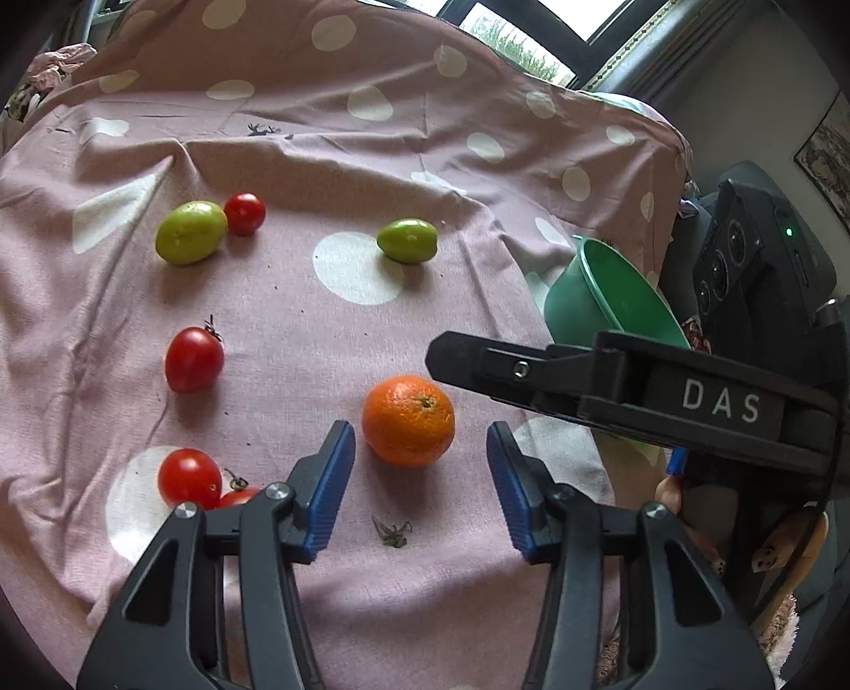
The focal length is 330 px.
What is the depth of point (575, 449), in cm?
18.1
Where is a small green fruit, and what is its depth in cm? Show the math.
Position in the image: (408, 240)
Edges: (376, 241), (436, 241)
Size in the image = 436 - 376 = 60 px
Physical size: about 4.4 cm
Depth = focal length * physical size / size in the image = 330 * 4.4 / 60 = 24.2 cm
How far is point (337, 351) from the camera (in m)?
0.175
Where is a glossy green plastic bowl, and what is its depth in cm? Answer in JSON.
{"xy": [591, 288], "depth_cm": 21.0}
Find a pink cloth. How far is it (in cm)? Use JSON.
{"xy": [397, 115], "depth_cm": 36.4}
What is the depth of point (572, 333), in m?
0.234
